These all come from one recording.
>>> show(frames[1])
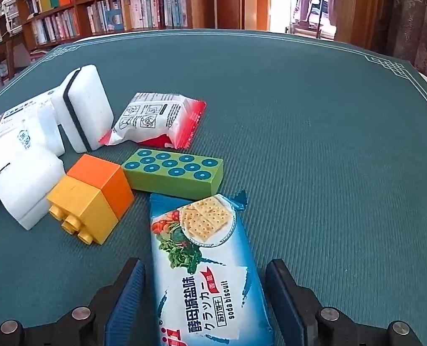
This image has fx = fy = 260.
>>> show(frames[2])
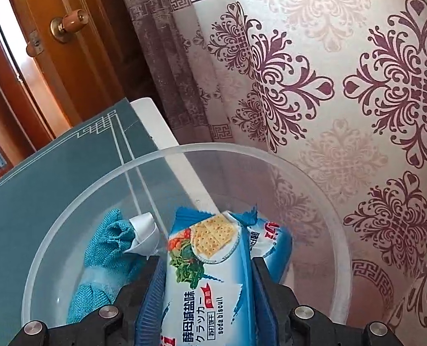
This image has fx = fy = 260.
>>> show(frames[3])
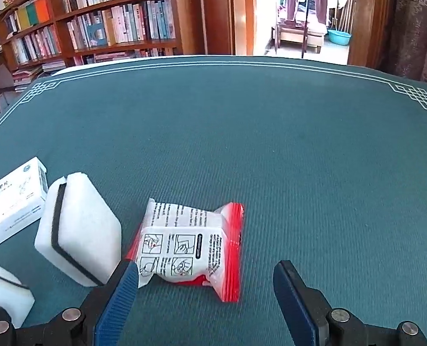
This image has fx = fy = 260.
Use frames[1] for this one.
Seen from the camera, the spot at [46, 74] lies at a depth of 36.2 centimeters.
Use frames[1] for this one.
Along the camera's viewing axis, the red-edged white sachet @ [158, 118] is 17.7 centimeters out.
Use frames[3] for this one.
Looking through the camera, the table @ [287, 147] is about 22.1 centimeters away.
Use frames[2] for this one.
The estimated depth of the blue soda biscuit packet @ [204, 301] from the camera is 9.5 centimeters.
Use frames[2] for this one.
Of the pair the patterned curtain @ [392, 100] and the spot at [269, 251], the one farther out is the patterned curtain @ [392, 100].
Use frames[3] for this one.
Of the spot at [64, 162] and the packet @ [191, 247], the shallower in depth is the packet @ [191, 247].
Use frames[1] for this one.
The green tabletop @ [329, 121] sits 21.5 centimeters from the camera.
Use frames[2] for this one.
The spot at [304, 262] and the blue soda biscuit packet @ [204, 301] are 7.4 centimeters apart.
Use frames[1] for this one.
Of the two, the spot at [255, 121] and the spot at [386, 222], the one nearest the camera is the spot at [386, 222].
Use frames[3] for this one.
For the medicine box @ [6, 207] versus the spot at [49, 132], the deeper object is the spot at [49, 132].
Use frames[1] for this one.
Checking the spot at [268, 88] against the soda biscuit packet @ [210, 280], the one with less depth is the soda biscuit packet @ [210, 280].
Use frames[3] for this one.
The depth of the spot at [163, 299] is 13.7 centimeters.
